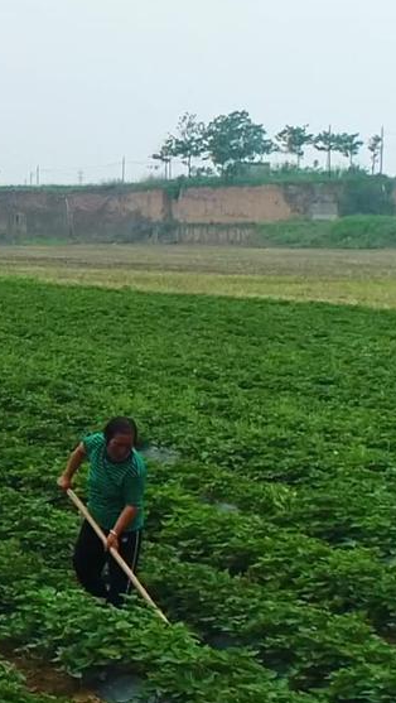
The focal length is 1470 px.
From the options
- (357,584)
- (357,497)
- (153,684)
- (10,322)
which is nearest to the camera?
(153,684)

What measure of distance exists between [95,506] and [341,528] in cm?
241

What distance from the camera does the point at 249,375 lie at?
61.4ft

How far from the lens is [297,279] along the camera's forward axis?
4736cm

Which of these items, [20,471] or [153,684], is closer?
[153,684]

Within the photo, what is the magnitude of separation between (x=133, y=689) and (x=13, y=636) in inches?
36.7

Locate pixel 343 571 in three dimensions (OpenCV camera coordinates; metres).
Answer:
(0.88, 1.32, 8.97)

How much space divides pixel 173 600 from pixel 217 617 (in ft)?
1.73

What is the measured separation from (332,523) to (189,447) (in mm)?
3136

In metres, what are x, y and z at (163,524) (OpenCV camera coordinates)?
(-0.24, 1.21, 10.38)

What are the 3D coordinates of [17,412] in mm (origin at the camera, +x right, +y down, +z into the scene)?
(-1906, 637, 15473)

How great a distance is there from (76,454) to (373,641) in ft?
7.02

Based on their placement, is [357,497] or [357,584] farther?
[357,497]

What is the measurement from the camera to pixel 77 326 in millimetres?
25638

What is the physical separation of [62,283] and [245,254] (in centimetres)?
3431

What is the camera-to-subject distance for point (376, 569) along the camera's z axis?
8.96m

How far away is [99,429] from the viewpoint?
14293 millimetres

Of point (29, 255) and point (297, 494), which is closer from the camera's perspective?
point (297, 494)

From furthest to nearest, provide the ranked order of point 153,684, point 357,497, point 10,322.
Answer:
point 10,322 > point 357,497 > point 153,684

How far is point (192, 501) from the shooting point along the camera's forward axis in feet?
36.3

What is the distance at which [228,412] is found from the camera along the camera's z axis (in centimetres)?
1574

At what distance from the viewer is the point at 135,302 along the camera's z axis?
30.9 meters

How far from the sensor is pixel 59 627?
7.98 metres
